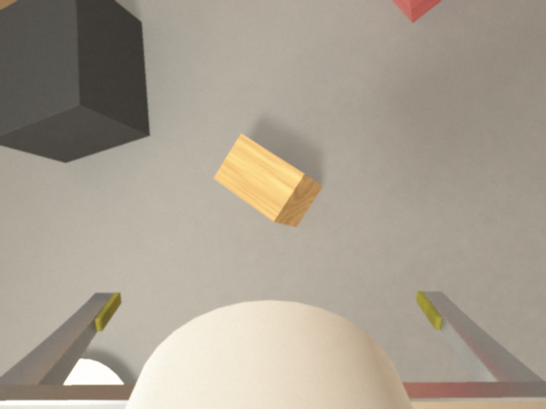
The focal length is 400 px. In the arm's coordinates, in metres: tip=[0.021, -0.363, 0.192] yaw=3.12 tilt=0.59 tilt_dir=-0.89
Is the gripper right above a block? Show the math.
Block: at (267, 182)
Spot straight below the gripper: (364, 278)
Error right in the image ~ -0.063 m
Error up in the image ~ 0.075 m
Image right, in the arm's axes = (cos(yaw), sin(yaw)) = (cos(3.12), sin(3.12)) = (-1.000, 0.022)
Image up, in the arm's axes = (-sin(yaw), cos(yaw)) = (-0.022, -1.000)
Move = error right * image right + error up * image up = -0.063 * (-1.000, 0.022) + 0.075 * (-0.022, -1.000) = (0.061, -0.076) m
New position = tip + move = (0.021, -0.363) + (0.061, -0.076) = (0.082, -0.439) m
Distance to move = sqrt(0.061**2 + (-0.076)**2) = 0.097 m
Lined up (within 0.02 m)? 0.097 >= 0.02, so no
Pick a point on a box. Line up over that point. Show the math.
Box: at (71, 77)
Spot straight below the gripper: (364, 278)
Error right in the image ~ -0.235 m
Error up in the image ~ 0.177 m
Image right, in the arm's axes = (cos(yaw), sin(yaw)) = (cos(3.12), sin(3.12)) = (-1.000, 0.022)
Image up, in the arm's axes = (-sin(yaw), cos(yaw)) = (-0.022, -1.000)
Move = error right * image right + error up * image up = -0.235 * (-1.000, 0.022) + 0.177 * (-0.022, -1.000) = (0.231, -0.182) m
New position = tip + move = (0.021, -0.363) + (0.231, -0.182) = (0.252, -0.545) m
Distance to move = sqrt(0.231**2 + (-0.182)**2) = 0.294 m
Lined up already (within 0.02 m)? 0.294 >= 0.02, so no
